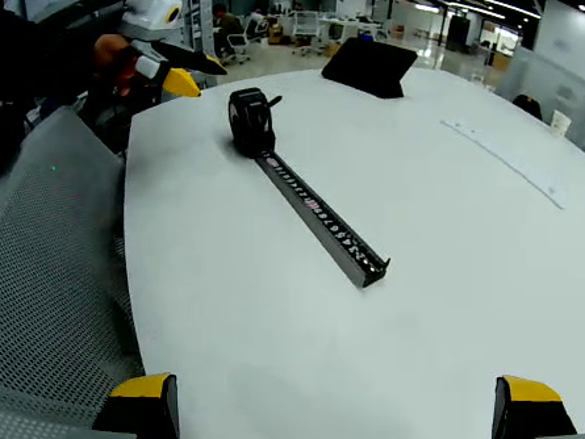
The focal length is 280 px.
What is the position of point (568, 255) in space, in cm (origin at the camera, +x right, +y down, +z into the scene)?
(35.8, 4.0, 22.9)

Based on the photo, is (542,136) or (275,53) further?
(275,53)

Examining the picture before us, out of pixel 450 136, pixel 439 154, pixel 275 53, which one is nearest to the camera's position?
pixel 439 154

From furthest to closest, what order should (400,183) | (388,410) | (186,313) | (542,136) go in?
(542,136), (400,183), (186,313), (388,410)

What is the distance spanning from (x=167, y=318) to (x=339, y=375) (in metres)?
0.143

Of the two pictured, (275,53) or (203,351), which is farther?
(275,53)

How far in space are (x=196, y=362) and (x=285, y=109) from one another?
41.1 cm

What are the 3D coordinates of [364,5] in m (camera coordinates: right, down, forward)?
(1.148, -4.093, 4.024)

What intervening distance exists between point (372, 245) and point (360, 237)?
14mm

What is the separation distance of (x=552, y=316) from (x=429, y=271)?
15.6 centimetres

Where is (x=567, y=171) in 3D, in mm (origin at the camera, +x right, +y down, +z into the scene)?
(585, -125, 379)

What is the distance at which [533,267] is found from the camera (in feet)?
0.729

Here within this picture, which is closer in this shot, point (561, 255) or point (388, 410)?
point (388, 410)

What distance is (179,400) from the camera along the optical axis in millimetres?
158

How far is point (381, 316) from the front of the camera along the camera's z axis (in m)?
0.202

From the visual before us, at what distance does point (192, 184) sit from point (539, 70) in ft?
4.169

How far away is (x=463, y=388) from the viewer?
0.152 meters

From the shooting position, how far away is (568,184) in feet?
1.128

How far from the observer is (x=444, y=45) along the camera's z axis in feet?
13.969

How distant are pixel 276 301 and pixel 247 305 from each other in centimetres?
2.3

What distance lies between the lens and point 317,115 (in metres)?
0.442

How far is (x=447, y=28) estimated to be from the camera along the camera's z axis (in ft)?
13.225

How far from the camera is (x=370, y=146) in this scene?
0.373 metres
